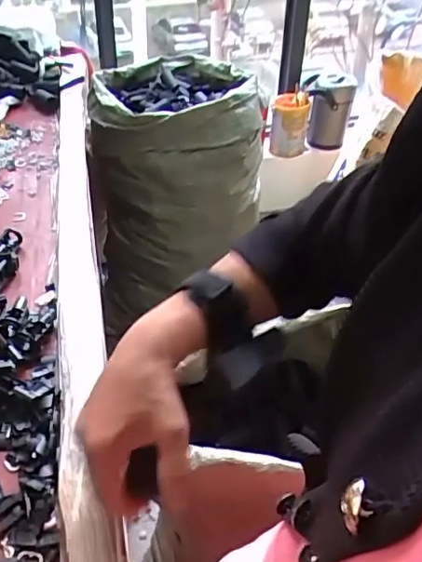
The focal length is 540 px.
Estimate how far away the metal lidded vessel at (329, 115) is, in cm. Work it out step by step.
Opposite edges: (340, 71), (319, 149)
Real size ≈ 26.8 cm
Size in the image = √((340 - 319)² + (149 - 71)²) = 81 px
Distance = focal length × real size / size in the image = 540 × 26.8 / 81 = 178.7 cm
